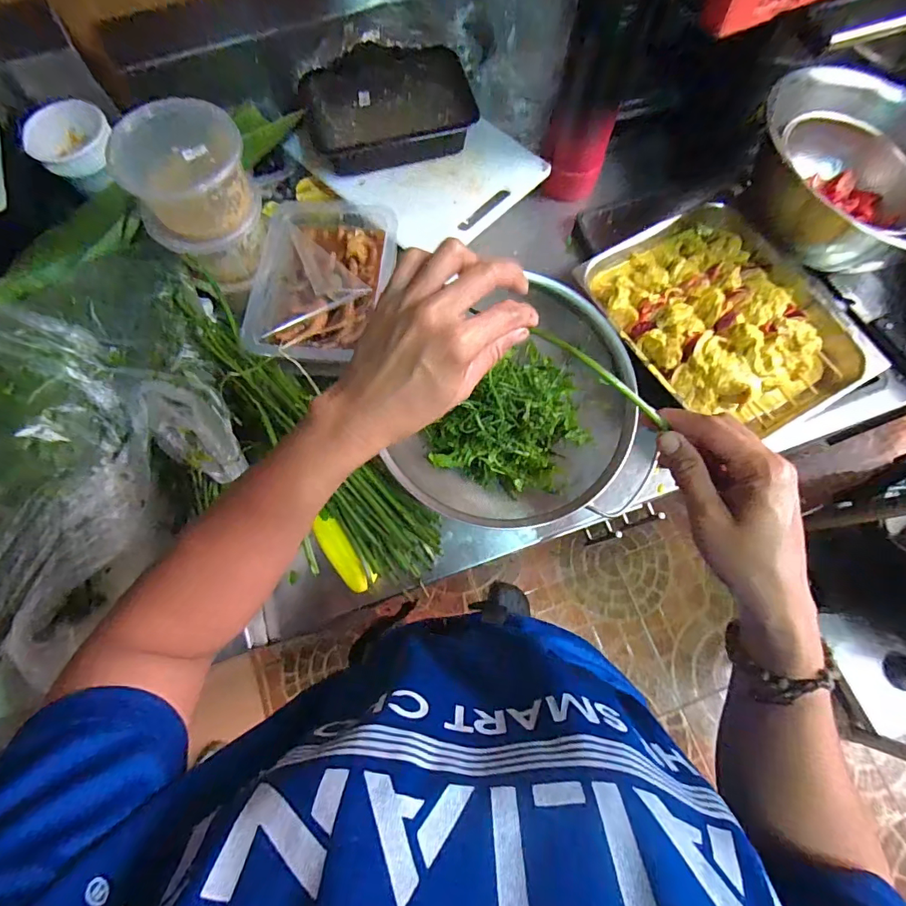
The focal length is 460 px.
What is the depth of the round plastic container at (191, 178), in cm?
45.6
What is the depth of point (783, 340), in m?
0.493
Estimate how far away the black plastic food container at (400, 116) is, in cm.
55.6
